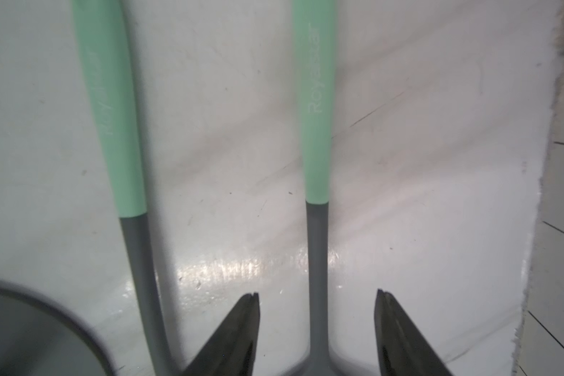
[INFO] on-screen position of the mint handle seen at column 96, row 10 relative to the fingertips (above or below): above
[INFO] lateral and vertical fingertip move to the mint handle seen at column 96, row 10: 9.4 cm left; 9.9 cm up
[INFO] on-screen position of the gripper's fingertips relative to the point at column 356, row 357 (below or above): above
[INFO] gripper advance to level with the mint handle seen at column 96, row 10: 5.5 cm
